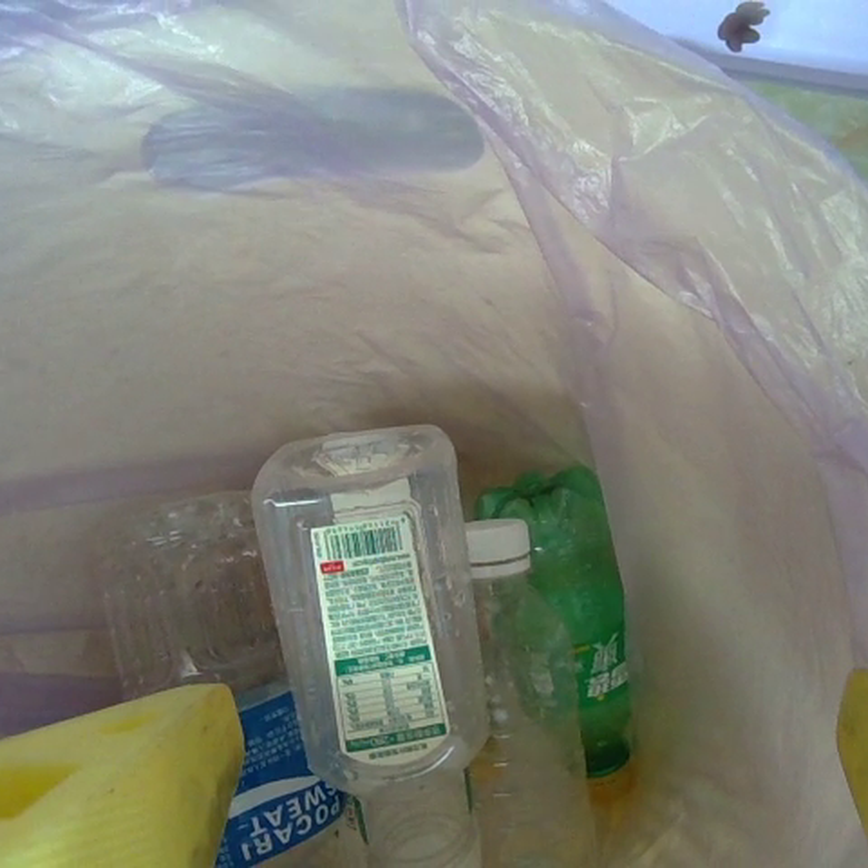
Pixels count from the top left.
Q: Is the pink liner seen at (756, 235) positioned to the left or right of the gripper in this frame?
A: Relative to the gripper, the pink liner seen at (756, 235) is on the right.
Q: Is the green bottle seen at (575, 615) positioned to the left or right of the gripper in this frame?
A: Relative to the gripper, the green bottle seen at (575, 615) is on the right.
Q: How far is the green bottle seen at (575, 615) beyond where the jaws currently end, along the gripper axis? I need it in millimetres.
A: Ignoring sideways offset, the green bottle seen at (575, 615) is ahead of the fingertips along the tool axis by 182 millimetres.
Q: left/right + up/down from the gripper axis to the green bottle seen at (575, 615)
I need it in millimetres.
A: The in-plane displacement from the gripper axis to the green bottle seen at (575, 615) amounts to 20 millimetres to the right and 132 millimetres down.
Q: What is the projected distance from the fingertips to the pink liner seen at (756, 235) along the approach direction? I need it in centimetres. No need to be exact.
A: In the gripper's forward direction, the gap from the tips to the pink liner seen at (756, 235) measures 8 centimetres.
